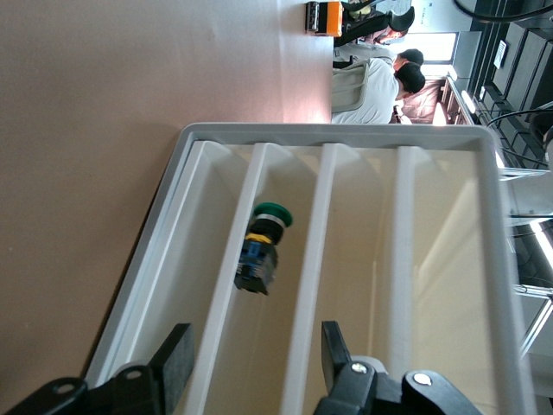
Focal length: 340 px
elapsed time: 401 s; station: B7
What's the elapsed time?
401 s

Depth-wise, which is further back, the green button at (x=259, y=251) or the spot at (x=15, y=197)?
The green button at (x=259, y=251)

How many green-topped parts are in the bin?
One

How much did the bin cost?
I can't tell the bin's price from a photo.

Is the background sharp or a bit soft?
A bit soft

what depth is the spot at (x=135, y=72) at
26.6cm

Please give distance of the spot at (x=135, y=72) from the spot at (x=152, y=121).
4.2cm

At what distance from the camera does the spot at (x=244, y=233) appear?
28.3cm

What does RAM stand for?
Random access memory

